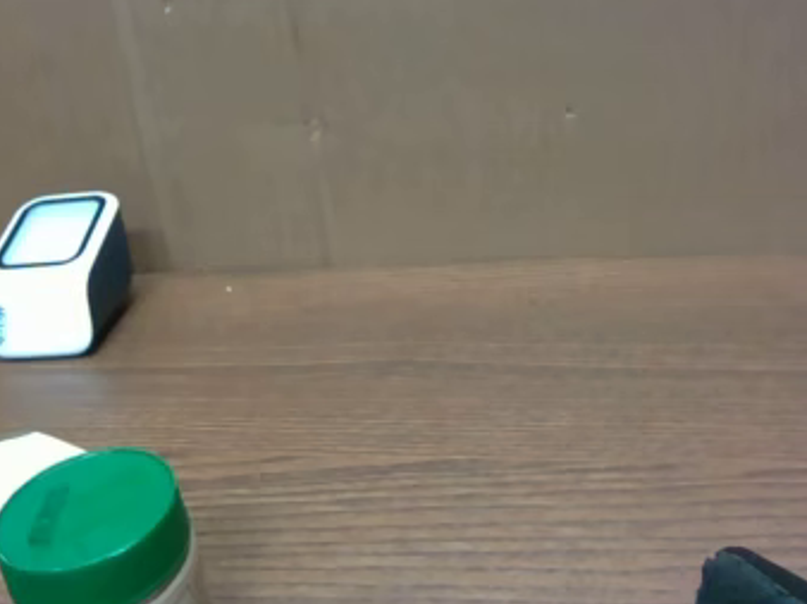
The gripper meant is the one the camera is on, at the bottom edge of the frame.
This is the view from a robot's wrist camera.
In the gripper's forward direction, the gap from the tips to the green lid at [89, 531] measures 5.3 inches.
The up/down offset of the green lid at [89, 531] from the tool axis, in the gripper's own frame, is 4.3 inches down.
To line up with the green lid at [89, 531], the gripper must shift left.
